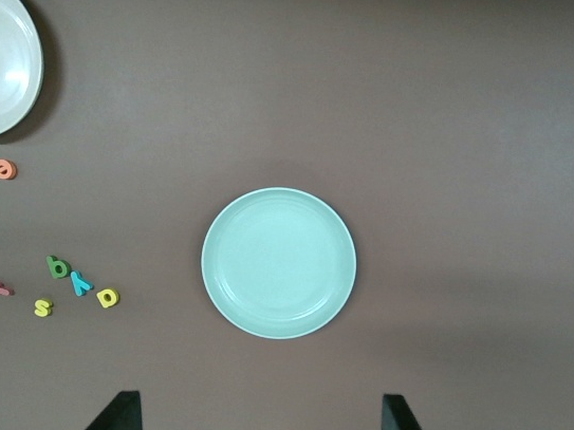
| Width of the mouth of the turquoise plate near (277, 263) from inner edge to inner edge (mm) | 189 mm |
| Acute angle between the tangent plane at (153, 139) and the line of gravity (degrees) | 90° |
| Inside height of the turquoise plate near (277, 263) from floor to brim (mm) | 19 mm |
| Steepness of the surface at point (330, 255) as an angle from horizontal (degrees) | 22° |
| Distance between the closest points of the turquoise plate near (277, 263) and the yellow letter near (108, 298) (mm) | 130 mm |
